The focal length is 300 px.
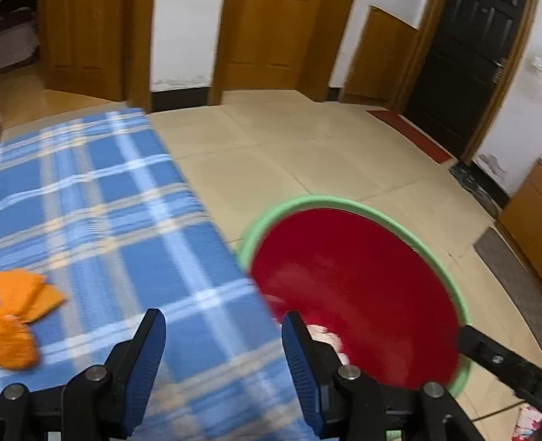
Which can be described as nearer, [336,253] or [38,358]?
[38,358]

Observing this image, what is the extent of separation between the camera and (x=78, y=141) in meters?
0.258

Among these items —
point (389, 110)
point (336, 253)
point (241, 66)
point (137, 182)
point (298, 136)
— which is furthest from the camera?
point (389, 110)

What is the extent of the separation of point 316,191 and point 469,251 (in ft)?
3.018

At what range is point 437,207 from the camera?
151.6 centimetres

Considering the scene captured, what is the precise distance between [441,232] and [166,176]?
1.477m

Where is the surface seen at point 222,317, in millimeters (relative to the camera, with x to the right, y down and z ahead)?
(-29, 59, 172)

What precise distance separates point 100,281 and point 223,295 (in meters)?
0.082

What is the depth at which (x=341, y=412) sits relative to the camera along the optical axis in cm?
6.4

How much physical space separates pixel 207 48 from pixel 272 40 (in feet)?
2.015

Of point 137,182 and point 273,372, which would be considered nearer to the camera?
point 273,372

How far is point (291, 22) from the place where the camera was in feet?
5.690

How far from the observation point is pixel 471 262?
1.253 m

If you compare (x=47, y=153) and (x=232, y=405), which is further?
(x=47, y=153)

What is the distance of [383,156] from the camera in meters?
1.751

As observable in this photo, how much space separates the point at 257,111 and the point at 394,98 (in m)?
1.623

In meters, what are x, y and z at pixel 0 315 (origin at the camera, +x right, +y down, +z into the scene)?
(-0.153, 0.052, 0.108)

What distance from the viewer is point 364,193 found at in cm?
137.4

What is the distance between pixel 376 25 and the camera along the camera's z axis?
1.833m

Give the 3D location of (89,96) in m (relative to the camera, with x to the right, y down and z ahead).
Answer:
(-1.128, -0.835, 1.515)

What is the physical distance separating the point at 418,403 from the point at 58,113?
193.4 cm

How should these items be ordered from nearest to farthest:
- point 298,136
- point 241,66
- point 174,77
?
point 174,77 < point 298,136 < point 241,66

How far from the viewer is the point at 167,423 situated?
0.391 feet
